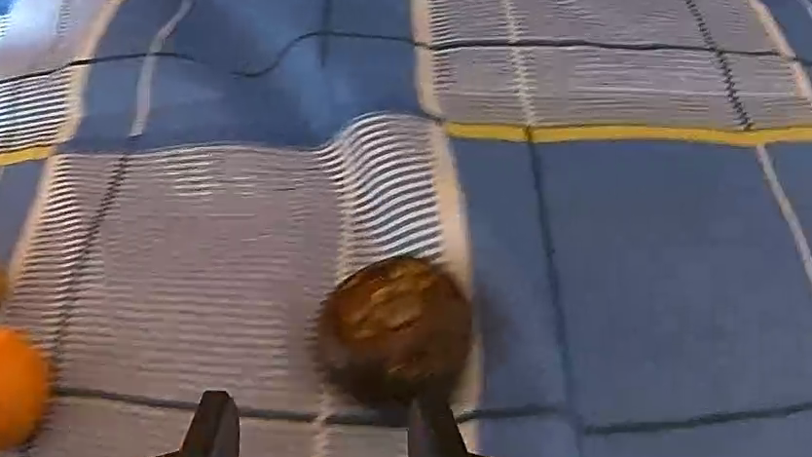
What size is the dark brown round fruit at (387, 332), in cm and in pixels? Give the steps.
Real size: about 4.2 cm
Endpoints: (314, 332), (473, 332)
Apparent size = 473 - 314 = 159 px
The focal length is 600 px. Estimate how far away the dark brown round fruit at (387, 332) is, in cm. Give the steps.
Depth = focal length * real size / apparent size = 600 * 4.2 / 159 = 15.8 cm
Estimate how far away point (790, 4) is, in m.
0.219
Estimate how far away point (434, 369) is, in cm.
14.8
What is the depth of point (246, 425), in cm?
16.4
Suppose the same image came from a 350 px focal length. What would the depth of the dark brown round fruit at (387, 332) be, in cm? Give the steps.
Depth = focal length * real size / apparent size = 350 * 4.2 / 159 = 9.2 cm
